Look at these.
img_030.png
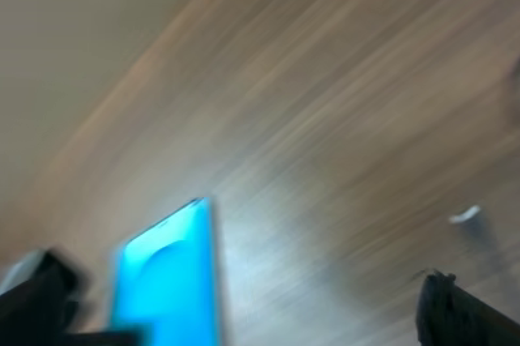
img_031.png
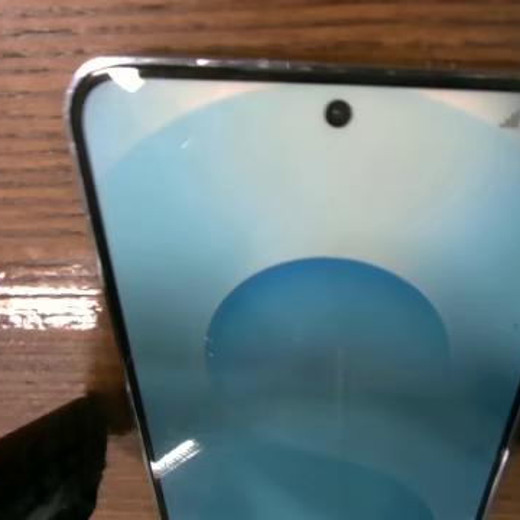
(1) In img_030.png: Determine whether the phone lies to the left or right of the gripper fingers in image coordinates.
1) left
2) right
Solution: 1
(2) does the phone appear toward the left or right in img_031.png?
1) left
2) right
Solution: 2
